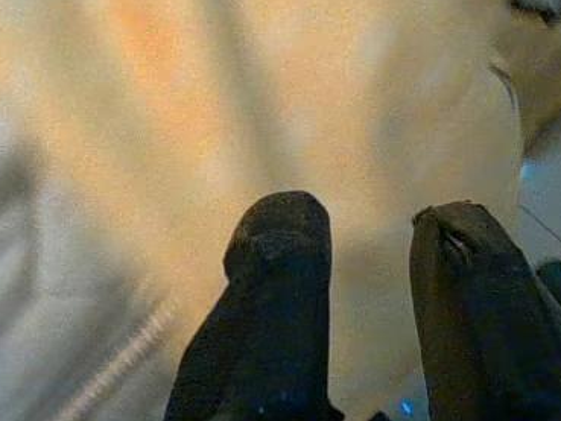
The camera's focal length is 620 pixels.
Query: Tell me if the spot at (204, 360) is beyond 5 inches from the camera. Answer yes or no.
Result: No.
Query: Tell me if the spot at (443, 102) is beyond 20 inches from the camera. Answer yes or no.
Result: No.
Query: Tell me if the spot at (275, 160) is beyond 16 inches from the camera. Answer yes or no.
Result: No.
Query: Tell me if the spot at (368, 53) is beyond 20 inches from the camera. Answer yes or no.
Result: No.
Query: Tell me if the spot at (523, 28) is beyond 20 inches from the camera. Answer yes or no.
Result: No.
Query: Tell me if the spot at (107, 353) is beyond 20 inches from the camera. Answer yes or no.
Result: No.
